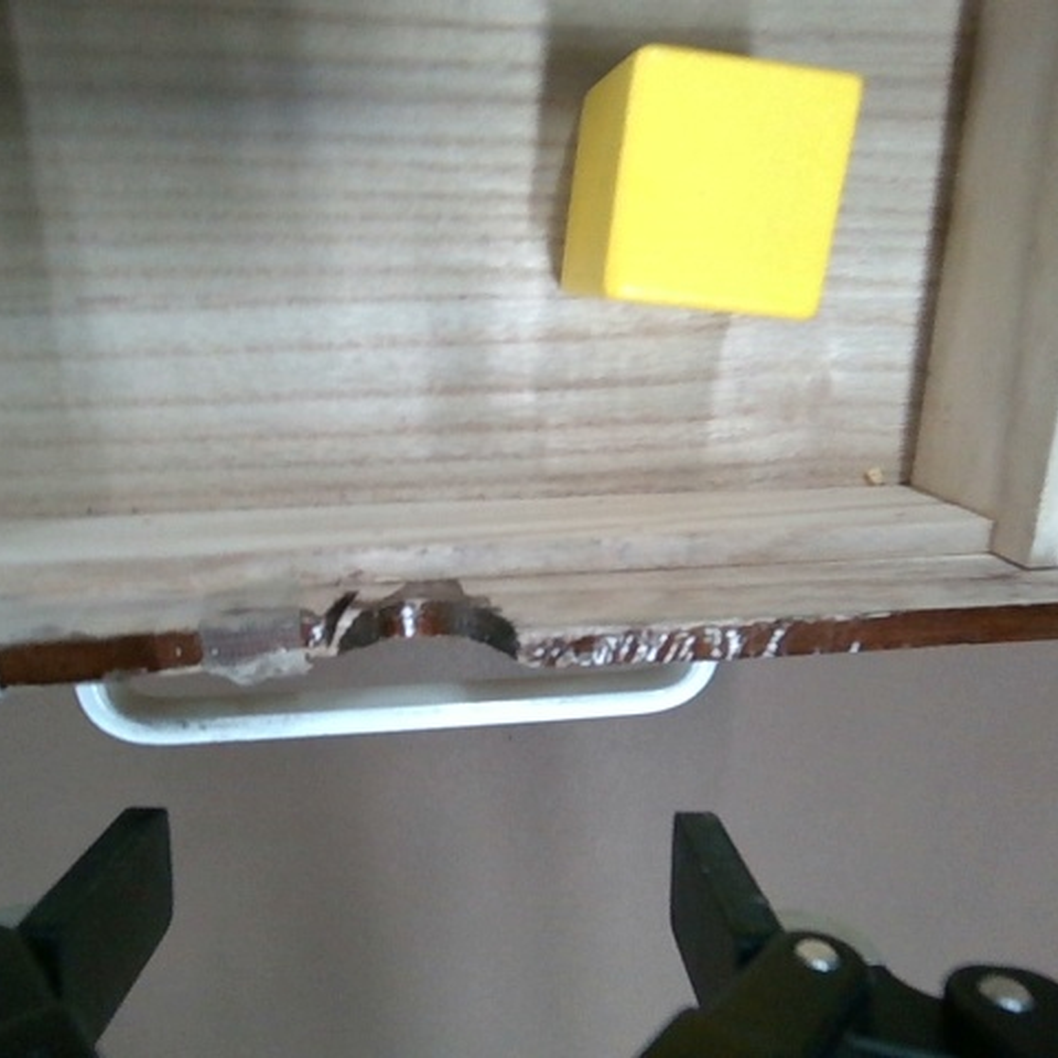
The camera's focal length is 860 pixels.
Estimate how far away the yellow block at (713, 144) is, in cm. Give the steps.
True size ~ 4.9 cm
Endpoints: (690, 307), (727, 57)
Size in pixels = sqrt((727 - 690)**2 + (307 - 57)**2) = 253 px
Distance = focal length * true size / size in pixels = 860 * 4.9 / 253 = 16.7 cm
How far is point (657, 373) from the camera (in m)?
0.23
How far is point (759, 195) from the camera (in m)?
0.18
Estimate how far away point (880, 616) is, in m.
0.19
